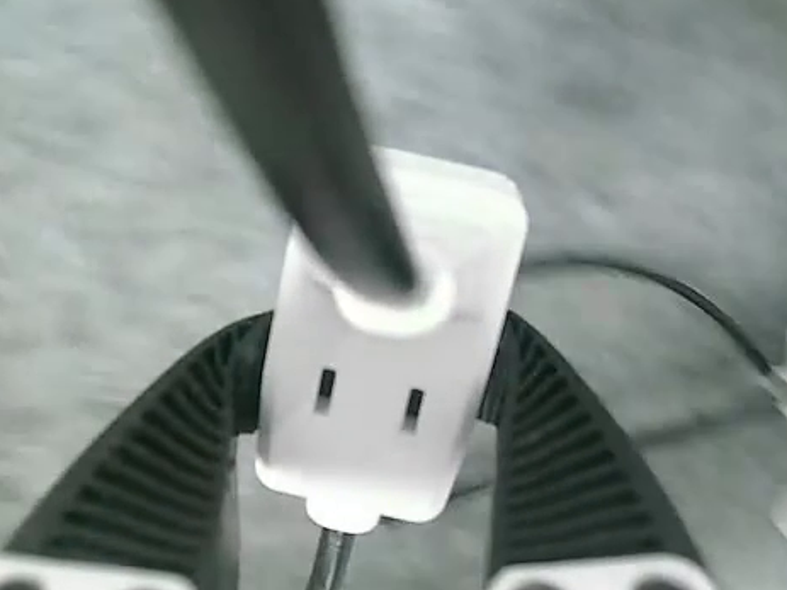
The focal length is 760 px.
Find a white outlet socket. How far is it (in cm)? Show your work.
Pixel: (376, 419)
Edge pixels: (274, 315), (490, 369)
Apparent size = sqrt((490 - 274)^2 + (369 - 315)^2) = 223 px
Real size ≈ 3.3 cm
Depth = focal length * real size / apparent size = 760 * 3.3 / 223 = 11.2 cm
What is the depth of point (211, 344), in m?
0.114
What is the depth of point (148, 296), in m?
0.225
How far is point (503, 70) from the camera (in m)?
0.208
